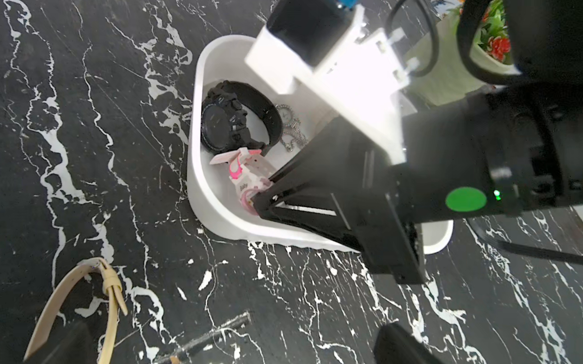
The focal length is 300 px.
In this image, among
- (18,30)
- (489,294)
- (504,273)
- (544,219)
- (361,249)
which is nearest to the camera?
(361,249)

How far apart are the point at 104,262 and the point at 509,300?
43.7 centimetres

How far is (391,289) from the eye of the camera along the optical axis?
1.053 ft

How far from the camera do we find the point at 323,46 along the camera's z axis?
0.441 feet

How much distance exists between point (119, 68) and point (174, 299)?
0.642ft

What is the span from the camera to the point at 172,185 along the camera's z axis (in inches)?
9.36

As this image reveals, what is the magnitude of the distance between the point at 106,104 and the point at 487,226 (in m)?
0.47

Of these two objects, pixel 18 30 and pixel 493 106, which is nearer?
pixel 493 106

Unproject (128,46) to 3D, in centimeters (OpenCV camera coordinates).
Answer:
(-15.6, -12.2, 26.2)

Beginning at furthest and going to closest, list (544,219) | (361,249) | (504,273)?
(544,219) > (504,273) > (361,249)

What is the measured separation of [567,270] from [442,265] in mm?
243

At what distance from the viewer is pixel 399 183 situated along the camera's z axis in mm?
160

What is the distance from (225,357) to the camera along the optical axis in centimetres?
21.6

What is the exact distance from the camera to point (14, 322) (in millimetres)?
156

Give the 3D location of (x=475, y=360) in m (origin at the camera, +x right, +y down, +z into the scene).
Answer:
(0.174, 0.163, 0.344)

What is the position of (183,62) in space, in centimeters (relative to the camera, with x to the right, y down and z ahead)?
(-11.1, -11.4, 28.8)

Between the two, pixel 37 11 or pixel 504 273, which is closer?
pixel 37 11

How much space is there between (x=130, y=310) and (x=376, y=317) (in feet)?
0.70

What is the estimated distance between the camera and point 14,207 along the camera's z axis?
6.81 inches

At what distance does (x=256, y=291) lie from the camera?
246mm

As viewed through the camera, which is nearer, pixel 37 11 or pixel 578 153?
pixel 578 153

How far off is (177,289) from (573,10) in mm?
232

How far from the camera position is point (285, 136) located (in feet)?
1.03
